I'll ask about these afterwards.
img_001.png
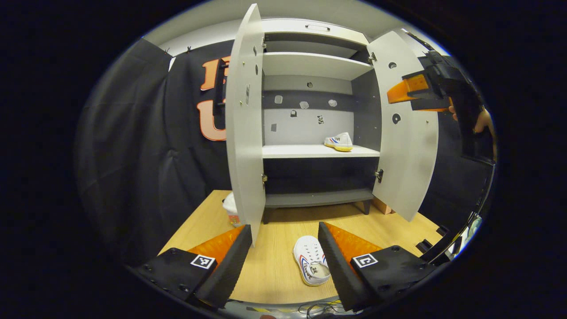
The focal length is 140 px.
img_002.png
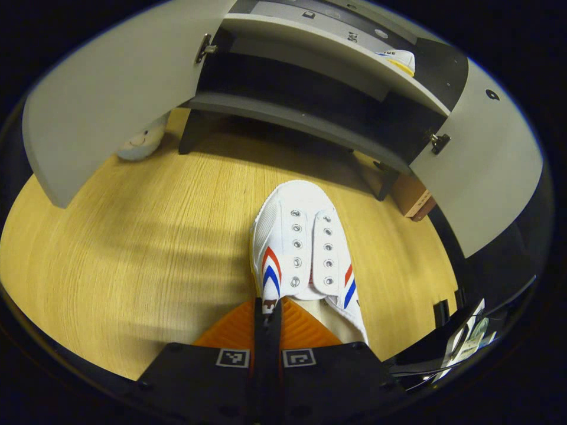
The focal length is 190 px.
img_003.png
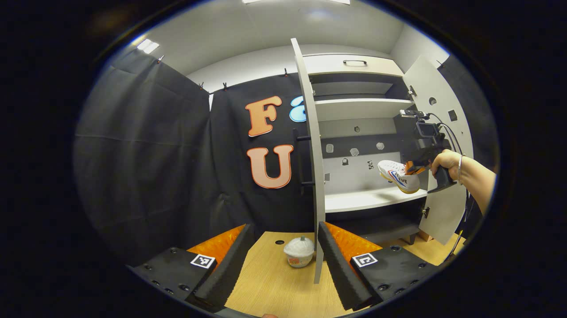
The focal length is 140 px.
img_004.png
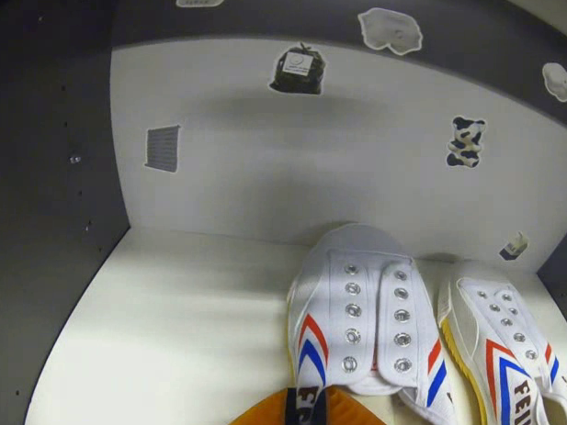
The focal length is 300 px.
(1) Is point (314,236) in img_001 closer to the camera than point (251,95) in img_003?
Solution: yes
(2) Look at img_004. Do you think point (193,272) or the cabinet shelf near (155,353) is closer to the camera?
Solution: the cabinet shelf near (155,353)
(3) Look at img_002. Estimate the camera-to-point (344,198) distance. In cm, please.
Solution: 35.8 cm
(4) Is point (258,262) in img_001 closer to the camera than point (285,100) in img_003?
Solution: yes
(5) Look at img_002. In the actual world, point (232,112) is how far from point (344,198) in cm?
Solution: 26.4 cm
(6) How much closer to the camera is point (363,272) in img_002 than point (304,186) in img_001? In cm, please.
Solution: 37.8 cm
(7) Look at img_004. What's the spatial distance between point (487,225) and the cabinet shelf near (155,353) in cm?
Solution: 32.7 cm
